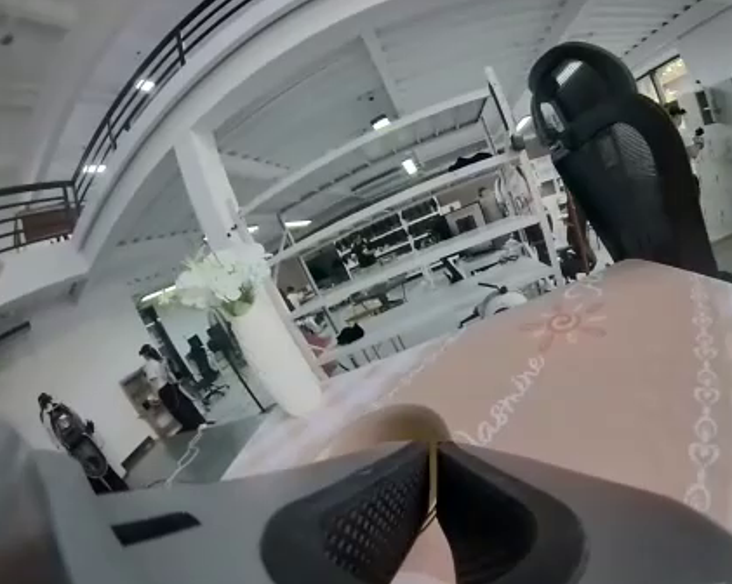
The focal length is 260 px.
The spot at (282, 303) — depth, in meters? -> 2.082 m
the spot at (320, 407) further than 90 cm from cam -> no
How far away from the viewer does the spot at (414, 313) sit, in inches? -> 78.0 in
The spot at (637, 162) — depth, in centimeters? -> 23.4 cm
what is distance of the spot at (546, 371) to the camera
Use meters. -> 0.201 m
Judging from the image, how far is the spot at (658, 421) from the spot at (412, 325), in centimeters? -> 170.2 cm
